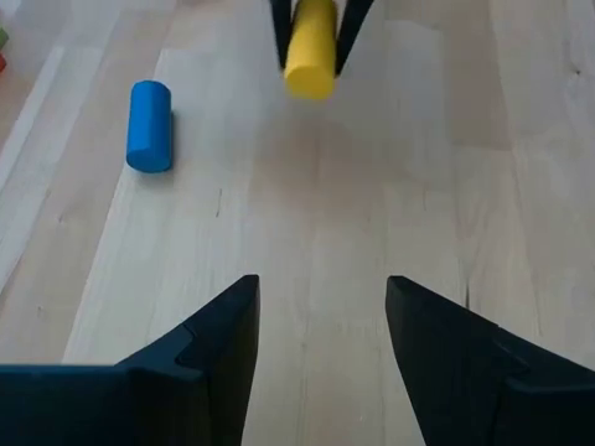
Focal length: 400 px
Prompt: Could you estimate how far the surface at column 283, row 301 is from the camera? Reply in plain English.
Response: Seen from the camera, the surface at column 283, row 301 lies at a depth of 25 centimetres.

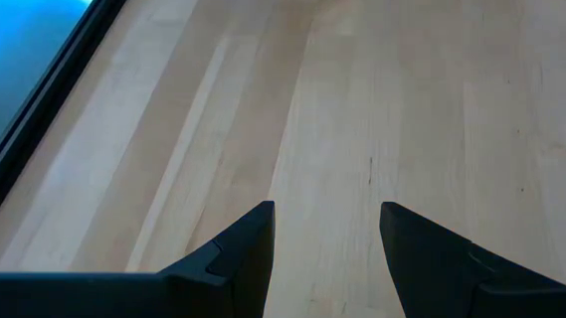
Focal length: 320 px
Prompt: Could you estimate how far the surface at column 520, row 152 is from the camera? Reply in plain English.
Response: Seen from the camera, the surface at column 520, row 152 lies at a depth of 23 centimetres.

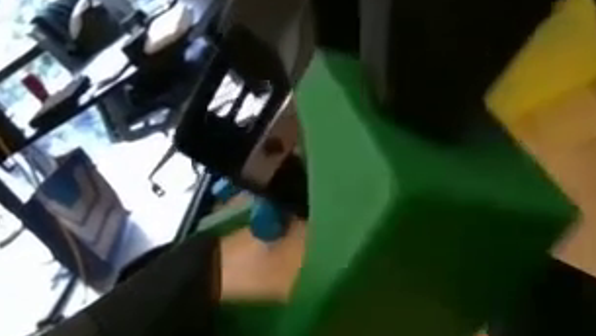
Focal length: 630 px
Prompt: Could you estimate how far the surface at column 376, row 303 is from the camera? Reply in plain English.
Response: Seen from the camera, the surface at column 376, row 303 lies at a depth of 8 centimetres.

